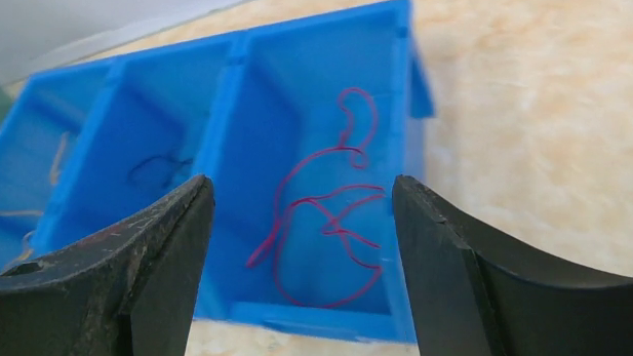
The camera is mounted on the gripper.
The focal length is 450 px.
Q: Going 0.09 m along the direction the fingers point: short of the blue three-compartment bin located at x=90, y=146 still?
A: yep
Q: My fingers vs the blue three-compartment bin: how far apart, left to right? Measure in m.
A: Taken left-right from the claw, the blue three-compartment bin is located 0.205 m left.
